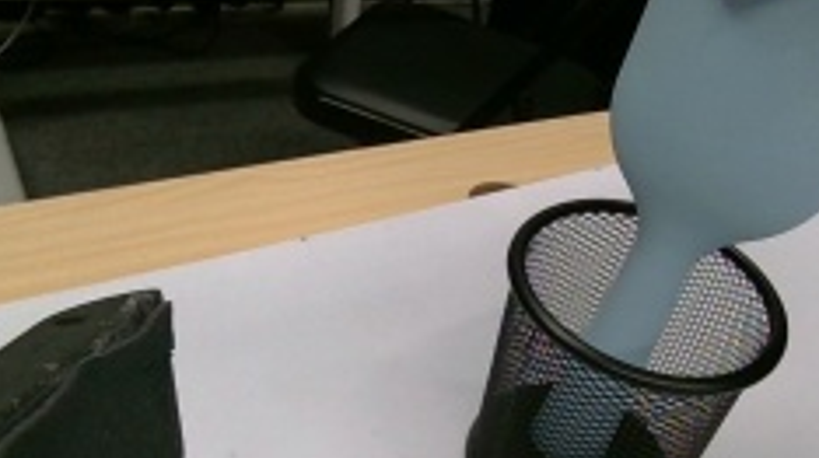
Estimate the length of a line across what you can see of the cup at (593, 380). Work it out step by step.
Real span ≈ 7.3 cm
Edges: (497, 339), (712, 432)
Span in the image = sqrt((712 - 497)^2 + (432 - 339)^2) = 234 px
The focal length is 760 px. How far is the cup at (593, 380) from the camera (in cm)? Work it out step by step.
Distance from the camera = focal length * real span / span in the image = 760 * 7.3 / 234 = 23.7 cm
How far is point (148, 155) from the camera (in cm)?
151.6
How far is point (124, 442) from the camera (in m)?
0.082
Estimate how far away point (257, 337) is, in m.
0.323
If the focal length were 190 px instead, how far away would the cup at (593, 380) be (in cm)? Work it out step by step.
Distance from the camera = focal length * real span / span in the image = 190 * 7.3 / 234 = 5.9 cm
